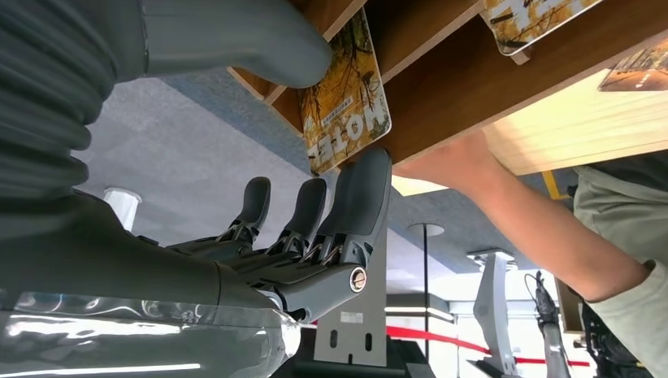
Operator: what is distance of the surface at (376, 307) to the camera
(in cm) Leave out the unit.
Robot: 101.1
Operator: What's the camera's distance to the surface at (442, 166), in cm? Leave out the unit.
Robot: 34.9
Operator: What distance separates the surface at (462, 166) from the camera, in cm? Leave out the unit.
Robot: 34.9
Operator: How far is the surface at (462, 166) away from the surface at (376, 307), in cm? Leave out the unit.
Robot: 74.9
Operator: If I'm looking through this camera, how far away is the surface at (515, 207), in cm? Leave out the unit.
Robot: 38.3
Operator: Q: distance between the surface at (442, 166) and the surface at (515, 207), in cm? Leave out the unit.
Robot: 10.3
